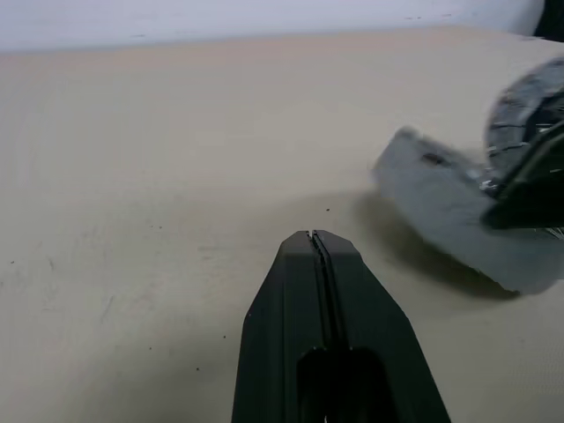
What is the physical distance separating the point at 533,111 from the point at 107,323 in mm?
198

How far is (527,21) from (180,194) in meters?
1.025

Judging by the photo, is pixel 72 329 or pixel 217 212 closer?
pixel 72 329

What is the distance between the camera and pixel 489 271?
5.52 inches

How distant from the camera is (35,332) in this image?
0.138 meters

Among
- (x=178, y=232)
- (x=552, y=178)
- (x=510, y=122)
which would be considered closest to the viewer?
(x=552, y=178)

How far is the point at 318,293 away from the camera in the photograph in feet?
0.224

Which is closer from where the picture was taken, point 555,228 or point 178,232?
point 555,228

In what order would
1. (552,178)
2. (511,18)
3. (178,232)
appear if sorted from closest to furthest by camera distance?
(552,178) < (178,232) < (511,18)

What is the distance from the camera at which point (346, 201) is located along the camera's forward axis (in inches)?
8.43

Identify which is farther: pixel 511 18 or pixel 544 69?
pixel 511 18

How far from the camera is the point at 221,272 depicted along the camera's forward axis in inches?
6.54

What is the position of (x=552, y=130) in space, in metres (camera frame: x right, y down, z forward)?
(0.094, -0.029, 0.117)

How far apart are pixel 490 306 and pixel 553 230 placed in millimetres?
41

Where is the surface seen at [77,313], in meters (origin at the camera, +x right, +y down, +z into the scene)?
(-0.086, 0.042, 0.146)

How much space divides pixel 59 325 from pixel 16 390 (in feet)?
0.089

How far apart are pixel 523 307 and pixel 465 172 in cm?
6.4

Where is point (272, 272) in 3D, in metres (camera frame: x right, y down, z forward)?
(-0.002, 0.013, 0.078)

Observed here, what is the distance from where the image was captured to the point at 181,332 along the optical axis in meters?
0.138

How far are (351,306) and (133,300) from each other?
119mm

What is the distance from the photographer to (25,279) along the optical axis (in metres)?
0.161

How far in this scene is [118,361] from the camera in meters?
0.128

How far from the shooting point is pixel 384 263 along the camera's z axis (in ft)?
0.553
